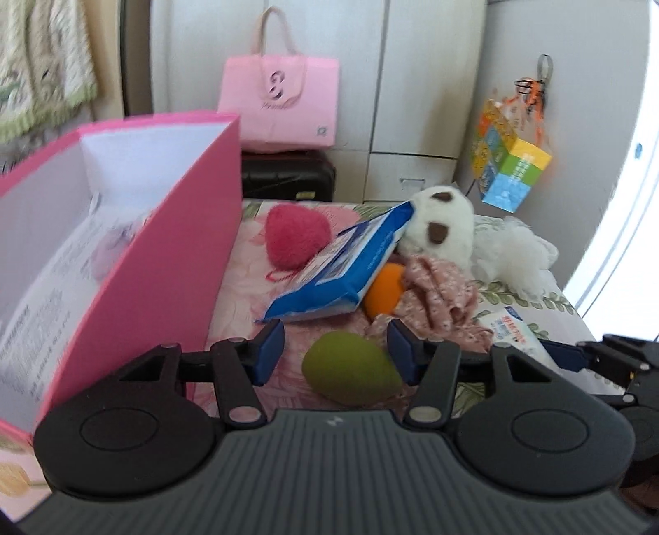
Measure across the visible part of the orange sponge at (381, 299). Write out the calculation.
Real size ≈ 4.4 cm
Opposite edges: (370, 321), (400, 264)
Size in the image = √((400 − 370)² + (321 − 264)²) = 64 px
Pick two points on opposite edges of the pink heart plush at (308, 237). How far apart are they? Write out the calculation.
Real size ≈ 5.9 cm
Opposite edges: (264, 237), (333, 237)
Size in the image = 333 − 264 = 69 px
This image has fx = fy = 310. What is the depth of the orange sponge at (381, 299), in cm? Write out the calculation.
Depth = focal length × real size ÷ size in the image = 310 × 4.4 ÷ 64 = 21.3 cm
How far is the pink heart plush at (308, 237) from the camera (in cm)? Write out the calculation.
Depth = focal length × real size ÷ size in the image = 310 × 5.9 ÷ 69 = 26.5 cm
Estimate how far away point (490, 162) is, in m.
0.67
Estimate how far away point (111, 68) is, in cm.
70.0
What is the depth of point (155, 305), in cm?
11.2
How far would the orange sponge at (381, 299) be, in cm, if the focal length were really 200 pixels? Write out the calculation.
Depth = focal length × real size ÷ size in the image = 200 × 4.4 ÷ 64 = 13.8 cm
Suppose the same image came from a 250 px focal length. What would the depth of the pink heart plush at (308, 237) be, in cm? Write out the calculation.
Depth = focal length × real size ÷ size in the image = 250 × 5.9 ÷ 69 = 21.4 cm
